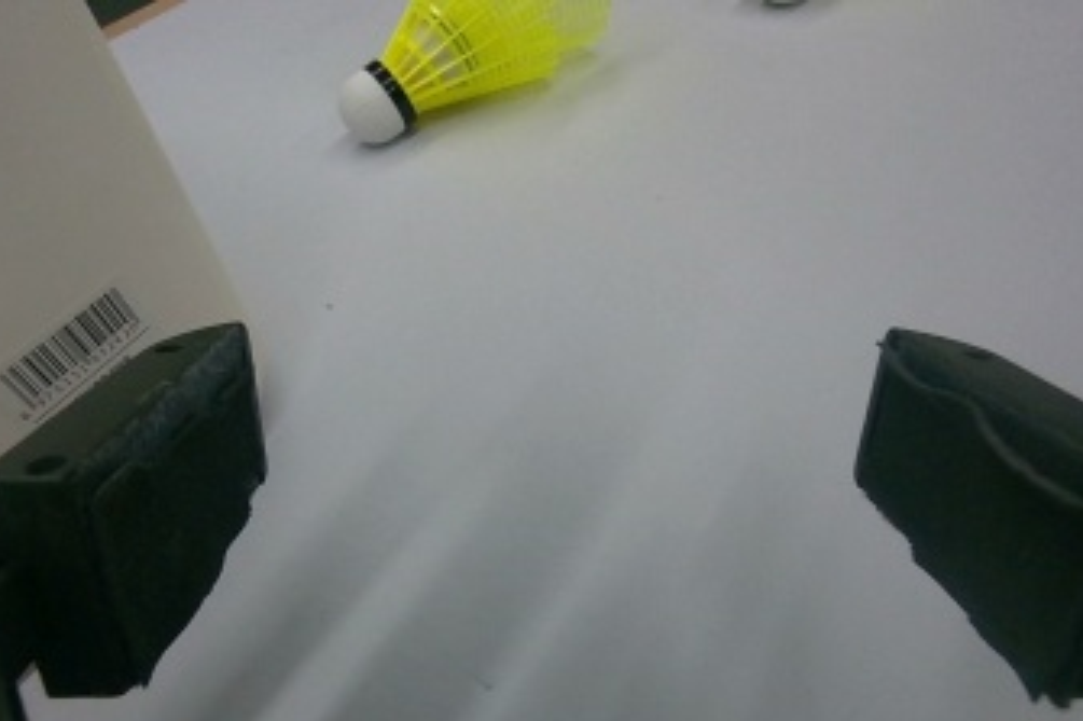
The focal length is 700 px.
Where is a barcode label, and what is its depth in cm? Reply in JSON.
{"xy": [82, 347], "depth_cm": 12.6}
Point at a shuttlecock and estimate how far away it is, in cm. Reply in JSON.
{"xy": [473, 46], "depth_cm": 26.2}
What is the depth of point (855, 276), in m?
0.190
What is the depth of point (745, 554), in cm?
14.3
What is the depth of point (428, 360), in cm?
19.3
